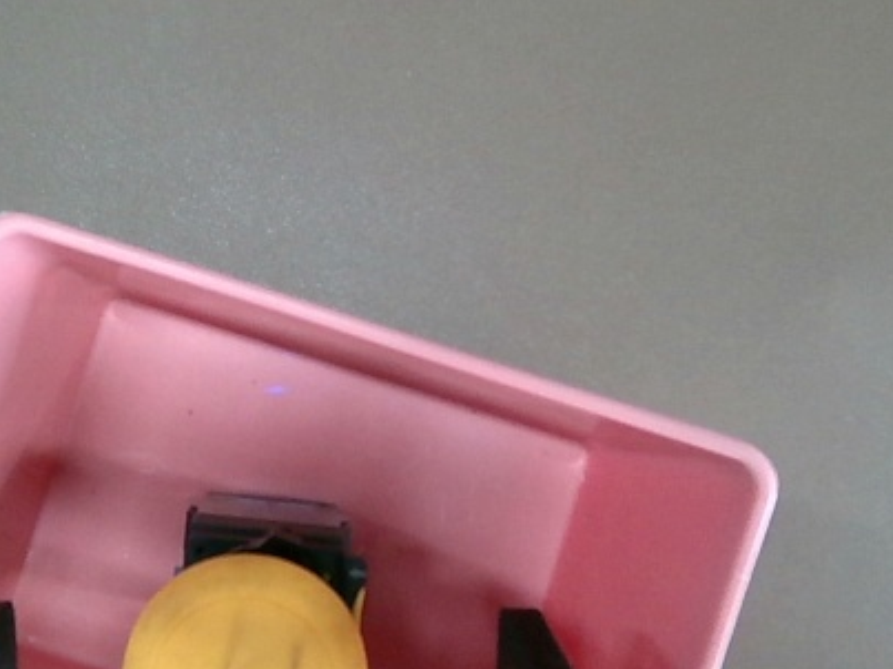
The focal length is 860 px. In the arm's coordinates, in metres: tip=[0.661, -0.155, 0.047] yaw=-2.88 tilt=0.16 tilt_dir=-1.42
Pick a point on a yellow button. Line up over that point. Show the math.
Yellow button: pixel (244, 659)
Spot straight below the gripper: (265, 632)
Error right in the picture ≈ -0.002 m
Error up in the picture ≈ 0.006 m, after correcting for the viewing angle (in raw pixels, the point is below the landing spot)
Picture right, in the arm's axes = (cos(yaw), sin(yaw)) = (cos(-2.88), sin(-2.88)) = (-0.966, -0.259)
Picture up, in the arm's axes = (-sin(yaw), cos(yaw)) = (0.259, -0.966)
Move = error right · picture right + error up · picture up = -0.002 · (-0.966, -0.259) + 0.006 · (0.259, -0.966) = (0.003, -0.005) m
Target = tip + move = (0.661, -0.155) + (0.003, -0.005) = (0.664, -0.160) m
Distance to move = √(0.003² + (-0.005)²) = 0.006 m
Lined up before moving (within 0.02 m)? 0.006 < 0.02, so yes
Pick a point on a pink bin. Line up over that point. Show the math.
Pink bin: pixel (111, 382)
Spot straight below the gripper: (265, 632)
Error right in the picture ≈ -0.039 m
Error up in the picture ≈ 0.047 m
Picture right, in the arm's axes = (cos(yaw), sin(yaw)) = (cos(-2.88), sin(-2.88)) = (-0.966, -0.259)
Picture up, in the arm's axes = (-sin(yaw), cos(yaw)) = (0.259, -0.966)
Move = error right · picture right + error up · picture up = -0.039 · (-0.966, -0.259) + 0.047 · (0.259, -0.966) = (0.050, -0.035) m
Target = tip + move = (0.661, -0.155) + (0.050, -0.035) = (0.711, -0.190) m
Distance to move = √(0.050² + (-0.035)²) = 0.061 m
Lined up before moving (within 0.02 m)? 0.061 ≥ 0.02, so no
